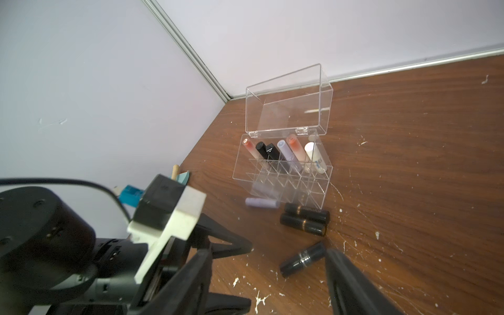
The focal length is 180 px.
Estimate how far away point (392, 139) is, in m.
0.318
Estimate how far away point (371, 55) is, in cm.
42.8
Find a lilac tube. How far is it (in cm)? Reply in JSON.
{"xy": [284, 148], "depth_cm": 34.0}
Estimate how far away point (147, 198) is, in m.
0.135
